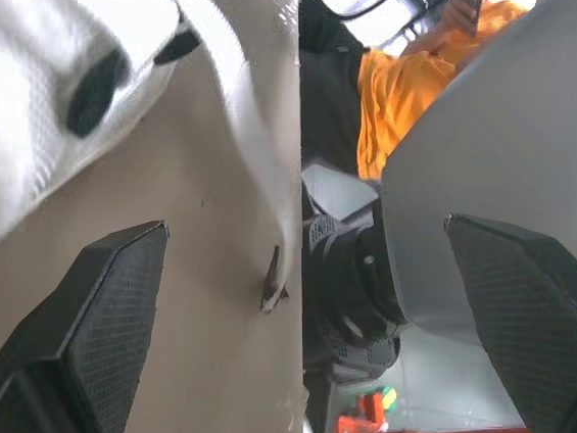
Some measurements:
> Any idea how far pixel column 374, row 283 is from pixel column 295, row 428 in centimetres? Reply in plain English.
~16.9cm
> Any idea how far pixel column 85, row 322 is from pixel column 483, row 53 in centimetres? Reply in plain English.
~28.0cm
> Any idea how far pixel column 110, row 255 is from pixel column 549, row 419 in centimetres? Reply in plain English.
~8.1cm
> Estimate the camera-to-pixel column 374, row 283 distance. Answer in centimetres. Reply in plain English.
Estimated at 29.8cm.
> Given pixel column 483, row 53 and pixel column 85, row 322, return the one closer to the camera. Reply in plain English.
Pixel column 85, row 322 is closer to the camera.
